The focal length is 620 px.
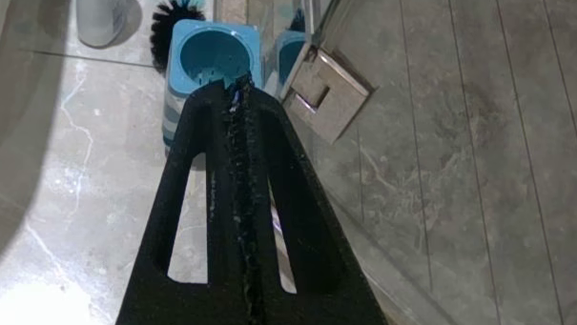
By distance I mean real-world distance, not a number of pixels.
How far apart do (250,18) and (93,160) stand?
0.299 metres

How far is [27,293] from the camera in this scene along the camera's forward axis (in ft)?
2.196

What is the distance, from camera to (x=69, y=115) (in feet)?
2.538

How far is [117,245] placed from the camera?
72.7 cm

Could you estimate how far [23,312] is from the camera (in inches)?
25.95

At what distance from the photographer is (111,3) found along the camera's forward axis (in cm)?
76.3

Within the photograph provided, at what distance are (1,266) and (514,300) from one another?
60.4 centimetres

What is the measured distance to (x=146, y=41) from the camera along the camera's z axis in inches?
33.56

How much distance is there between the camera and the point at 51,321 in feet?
2.182

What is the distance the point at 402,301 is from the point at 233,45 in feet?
1.172

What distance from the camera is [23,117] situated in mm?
752

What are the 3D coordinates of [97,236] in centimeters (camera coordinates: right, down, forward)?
(-23.3, 9.1, 72.3)

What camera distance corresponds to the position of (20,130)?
744 mm

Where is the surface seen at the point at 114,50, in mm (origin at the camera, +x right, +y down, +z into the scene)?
(-246, -160, 833)

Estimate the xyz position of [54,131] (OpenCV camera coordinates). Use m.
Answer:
(-0.305, -0.041, 0.759)
